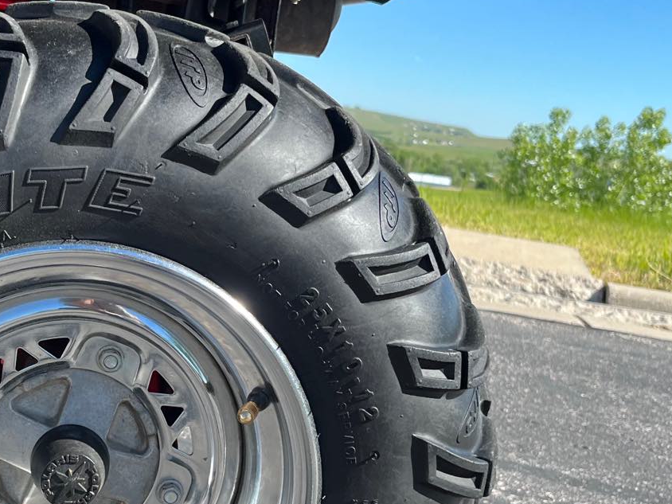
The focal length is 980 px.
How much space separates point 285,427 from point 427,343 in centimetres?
27

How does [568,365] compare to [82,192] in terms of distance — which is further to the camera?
[568,365]

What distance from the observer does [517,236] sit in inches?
439

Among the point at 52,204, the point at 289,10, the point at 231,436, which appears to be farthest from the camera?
the point at 289,10

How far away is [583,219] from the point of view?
50.2ft

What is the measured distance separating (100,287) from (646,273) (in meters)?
7.90

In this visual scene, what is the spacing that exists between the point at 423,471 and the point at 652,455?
3.12m

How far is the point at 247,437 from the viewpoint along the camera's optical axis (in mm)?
1673

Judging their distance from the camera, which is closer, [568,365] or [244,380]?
[244,380]

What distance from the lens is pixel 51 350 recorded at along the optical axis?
168 centimetres

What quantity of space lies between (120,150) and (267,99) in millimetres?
258

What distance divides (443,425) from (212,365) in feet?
1.30

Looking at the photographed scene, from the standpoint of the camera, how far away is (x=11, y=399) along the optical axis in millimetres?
1644

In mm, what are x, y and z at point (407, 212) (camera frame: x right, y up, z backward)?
(113, 62, -1672)

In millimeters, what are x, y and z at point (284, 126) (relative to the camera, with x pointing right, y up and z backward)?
(-83, 195, -1569)

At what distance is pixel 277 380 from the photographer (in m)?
1.57

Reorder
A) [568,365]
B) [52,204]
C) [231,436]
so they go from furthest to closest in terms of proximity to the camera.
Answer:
1. [568,365]
2. [231,436]
3. [52,204]

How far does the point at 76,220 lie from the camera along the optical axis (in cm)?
145

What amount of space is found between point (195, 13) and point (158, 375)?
94 centimetres

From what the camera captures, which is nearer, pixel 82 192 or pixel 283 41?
pixel 82 192

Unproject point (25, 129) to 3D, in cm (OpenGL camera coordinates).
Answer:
(-46, 18, -141)

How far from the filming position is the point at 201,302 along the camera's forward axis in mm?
1553

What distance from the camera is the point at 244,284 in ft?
4.99
